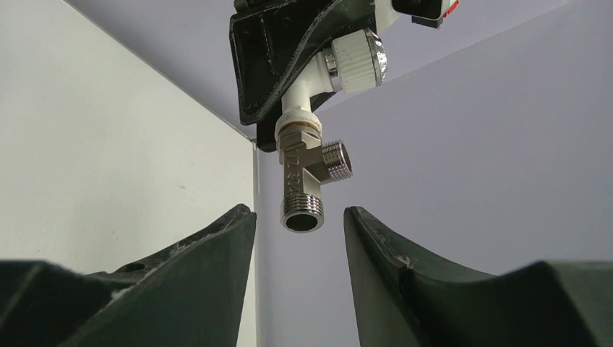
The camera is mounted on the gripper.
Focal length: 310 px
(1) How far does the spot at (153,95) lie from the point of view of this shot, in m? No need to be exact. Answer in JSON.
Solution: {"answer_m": 0.71}
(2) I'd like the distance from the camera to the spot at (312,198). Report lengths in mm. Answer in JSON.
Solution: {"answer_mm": 146}
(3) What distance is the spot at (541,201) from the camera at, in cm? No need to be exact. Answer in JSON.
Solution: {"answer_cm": 62}
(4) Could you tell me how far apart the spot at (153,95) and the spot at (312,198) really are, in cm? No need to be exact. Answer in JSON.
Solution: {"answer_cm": 69}
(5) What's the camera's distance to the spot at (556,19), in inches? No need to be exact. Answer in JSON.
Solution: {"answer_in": 29}
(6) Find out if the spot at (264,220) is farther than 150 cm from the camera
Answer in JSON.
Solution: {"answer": false}
